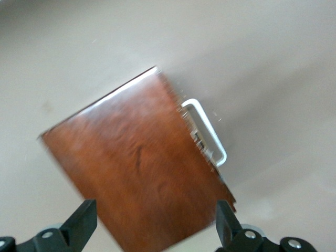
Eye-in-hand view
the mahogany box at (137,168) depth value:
39.9 centimetres
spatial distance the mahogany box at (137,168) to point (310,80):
55.9 centimetres
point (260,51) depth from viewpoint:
56.9 centimetres
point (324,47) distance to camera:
57.4 centimetres
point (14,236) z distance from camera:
63.6 centimetres
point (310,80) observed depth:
59.0 centimetres
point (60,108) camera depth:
57.2 centimetres
